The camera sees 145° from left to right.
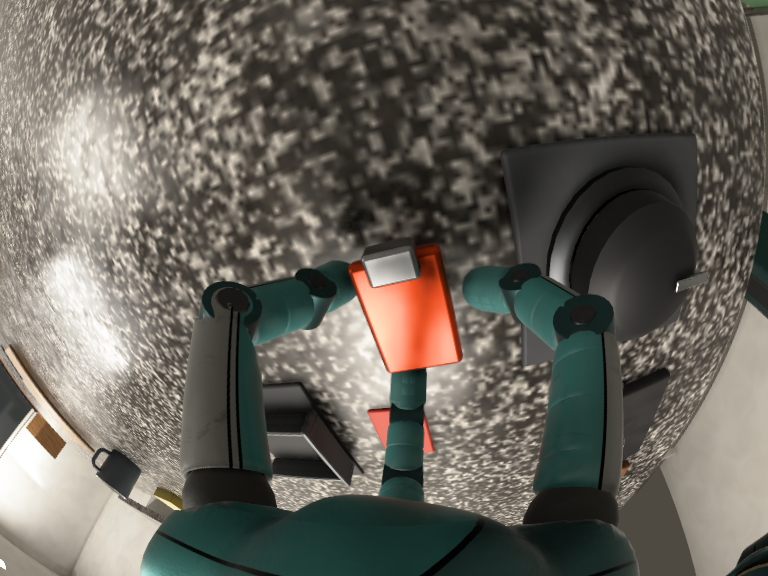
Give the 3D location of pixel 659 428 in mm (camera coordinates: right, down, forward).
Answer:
(309, 158, 213)

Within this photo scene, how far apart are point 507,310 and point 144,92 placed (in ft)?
0.746

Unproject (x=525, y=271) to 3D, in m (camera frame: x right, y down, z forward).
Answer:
(0.051, -0.006, 0.102)

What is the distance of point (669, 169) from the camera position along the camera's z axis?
0.332ft

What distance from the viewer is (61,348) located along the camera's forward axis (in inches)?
10.85

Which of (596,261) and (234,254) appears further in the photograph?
(234,254)

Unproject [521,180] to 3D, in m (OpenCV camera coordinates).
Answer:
(0.062, -0.048, 0.120)

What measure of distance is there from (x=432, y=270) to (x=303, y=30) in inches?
4.92

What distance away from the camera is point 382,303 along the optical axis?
0.124 metres

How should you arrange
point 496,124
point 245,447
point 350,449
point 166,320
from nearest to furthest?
point 245,447, point 496,124, point 166,320, point 350,449

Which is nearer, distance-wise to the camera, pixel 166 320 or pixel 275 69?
pixel 275 69

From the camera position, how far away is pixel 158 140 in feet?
0.422

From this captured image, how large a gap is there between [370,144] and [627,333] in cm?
15.4

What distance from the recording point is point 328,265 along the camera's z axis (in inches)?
4.75

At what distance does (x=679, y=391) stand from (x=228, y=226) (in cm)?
40.3

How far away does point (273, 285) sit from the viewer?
0.307 feet

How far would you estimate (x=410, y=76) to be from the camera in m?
0.109

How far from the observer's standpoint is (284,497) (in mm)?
347

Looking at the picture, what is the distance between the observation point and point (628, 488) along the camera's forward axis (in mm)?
295

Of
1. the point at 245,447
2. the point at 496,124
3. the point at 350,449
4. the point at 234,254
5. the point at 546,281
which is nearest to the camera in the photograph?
the point at 245,447

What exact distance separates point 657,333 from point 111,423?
30.59 inches

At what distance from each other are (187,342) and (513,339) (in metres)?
0.238
